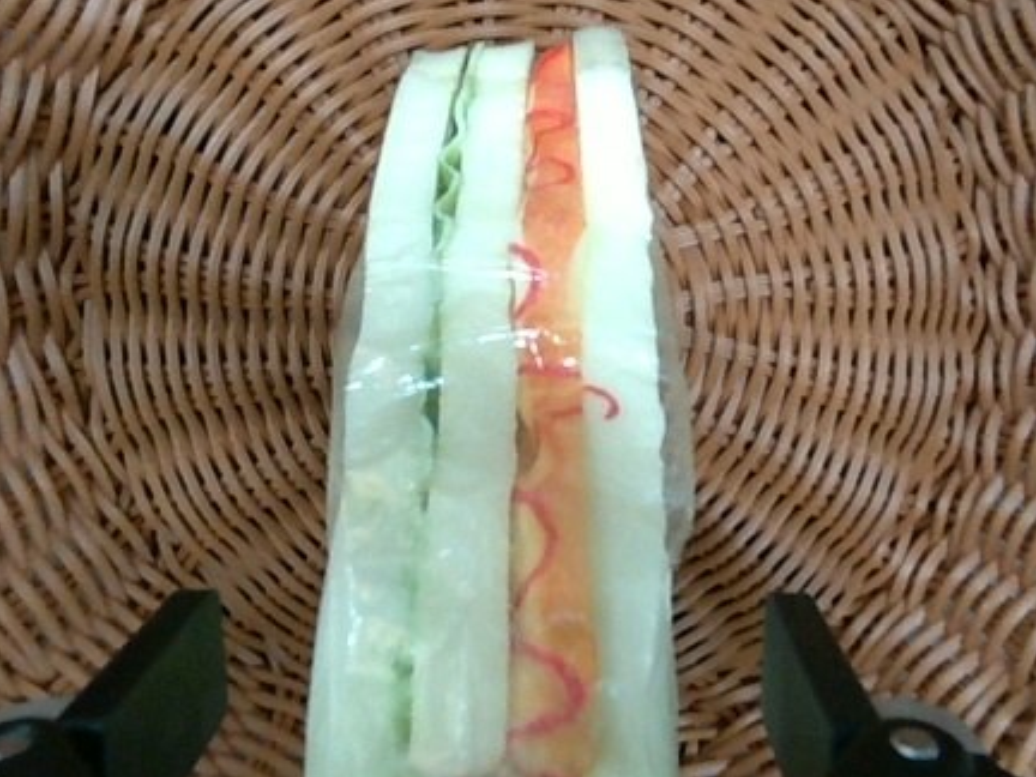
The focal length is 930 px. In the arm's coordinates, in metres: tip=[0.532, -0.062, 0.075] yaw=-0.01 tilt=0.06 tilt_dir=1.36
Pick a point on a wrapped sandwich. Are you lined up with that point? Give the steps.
Wrapped sandwich: pixel (504, 492)
Where the gripper would land: (500, 610)
Offset right in the picture: about 0.003 m
Offset up in the picture: about 0.029 m
Picture right, in the arm's axes = (cos(yaw), sin(yaw)) = (cos(-0.01), sin(-0.01)) = (1.000, -0.010)
Picture up, in the arm's axes = (-sin(yaw), cos(yaw)) = (0.010, 1.000)
Move = offset right * picture right + offset up * picture up = 0.003 * (1.000, -0.010) + 0.029 * (0.010, 1.000) = (0.003, 0.029) m
Goal = tip + move = (0.532, -0.062) + (0.003, 0.029) = (0.535, -0.033) m
Length of the move = sqrt(0.003^2 + 0.029^2) = 0.029 m
Lined up (within 0.02 m)? 0.029 >= 0.02, so no
